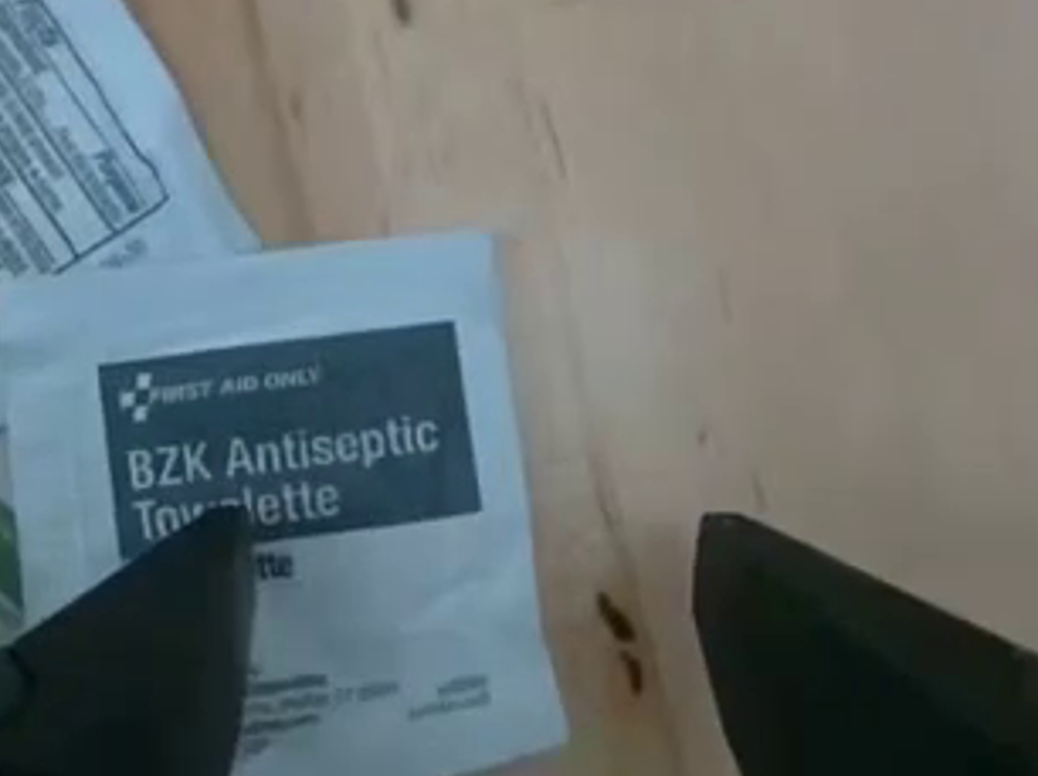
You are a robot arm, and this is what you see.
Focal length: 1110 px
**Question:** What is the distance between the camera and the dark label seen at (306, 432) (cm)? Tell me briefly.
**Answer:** From the lens, the dark label seen at (306, 432) is about 11.6cm away.

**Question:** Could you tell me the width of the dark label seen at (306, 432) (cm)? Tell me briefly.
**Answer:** The width across the dark label seen at (306, 432) works out to 2.0cm.

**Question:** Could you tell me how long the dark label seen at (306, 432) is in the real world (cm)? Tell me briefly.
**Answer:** The length of the dark label seen at (306, 432) is about 3.7cm.

